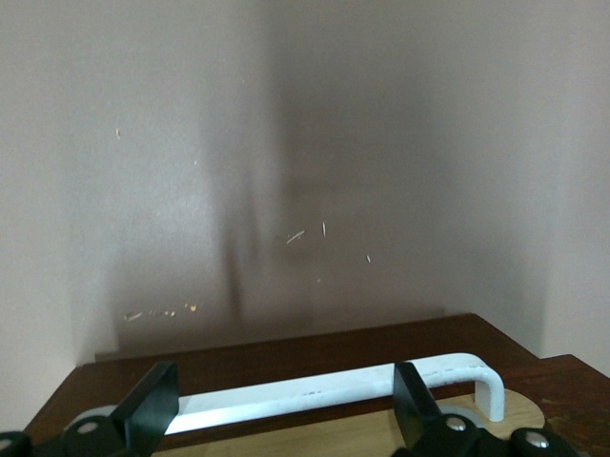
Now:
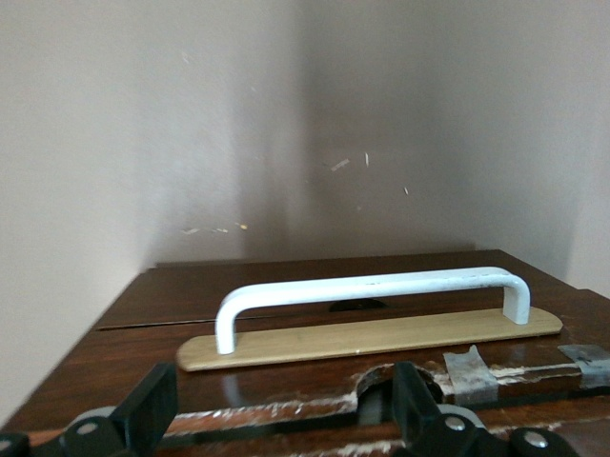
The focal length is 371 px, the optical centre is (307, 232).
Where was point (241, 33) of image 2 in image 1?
[178, 105]
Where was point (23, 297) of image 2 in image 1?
out of view
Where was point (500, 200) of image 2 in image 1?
[469, 261]
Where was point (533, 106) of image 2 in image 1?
[495, 164]
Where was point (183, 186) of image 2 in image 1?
[122, 269]
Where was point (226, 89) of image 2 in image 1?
[164, 165]
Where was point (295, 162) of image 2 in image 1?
[246, 236]
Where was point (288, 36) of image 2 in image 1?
[230, 106]
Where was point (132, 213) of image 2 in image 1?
[66, 302]
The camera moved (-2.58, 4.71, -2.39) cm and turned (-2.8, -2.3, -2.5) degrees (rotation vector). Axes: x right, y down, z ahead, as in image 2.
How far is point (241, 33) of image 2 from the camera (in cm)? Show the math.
Match in image 1: (178, 105)
Lens distortion: small
Without the rotation = (178, 105) rotated by (2.8, 2.3, 2.5) degrees = (198, 81)
Disparity in y = 81 - 33 = 48 px
Pixels from centre = 81 - 232 = -151 px
Depth = (focal length × move down - pixels from centre × move ahead) / disparity = (371 × 4.71 - (-151) × (-2.39)) / 48 = (1747.41 - 360.89) / 48 = 1386.52 / 48 = 28.9 cm
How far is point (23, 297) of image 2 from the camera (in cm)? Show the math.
Match in image 1: out of view, so can't triangulate
Depth by eye ≈ 31.9 cm
